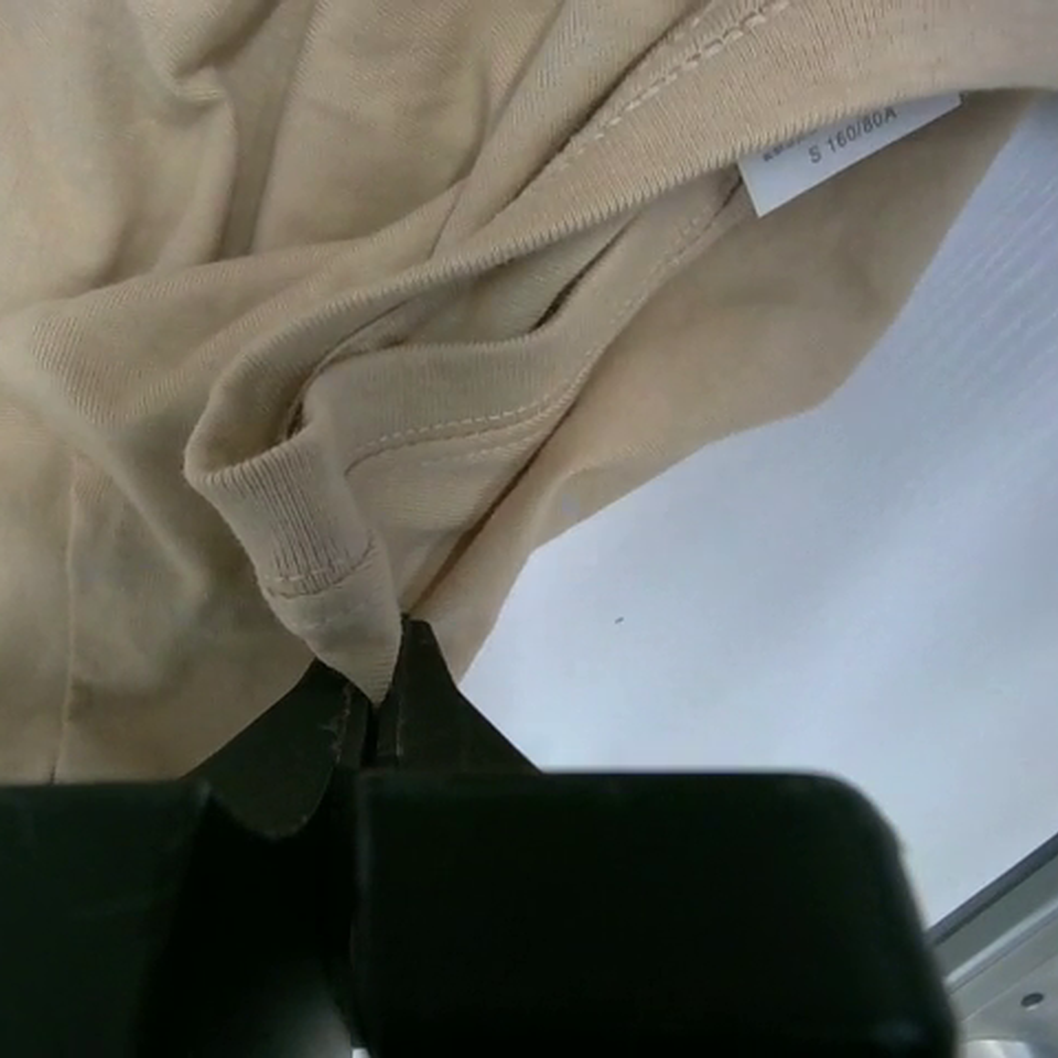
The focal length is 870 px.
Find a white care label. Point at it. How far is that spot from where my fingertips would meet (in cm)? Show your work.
Where the fingertips would meet: at (390, 638), depth ≈ 14.9 cm
White care label: at (776, 175), depth ≈ 13.3 cm
Ahead = object depth − fingertip depth = 13.3 − 14.9 = -1.6 cm
Right of the fingertips ≈ 6.1 cm
Down from the fingertips ≈ -7.4 cm
Total distance = √(ahead² + right² + down²) = √((-1.6)² + 6.1² + (-7.4)²) = 9.7 cm
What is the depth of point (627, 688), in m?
0.202
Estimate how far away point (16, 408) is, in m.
0.153
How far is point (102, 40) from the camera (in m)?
0.131
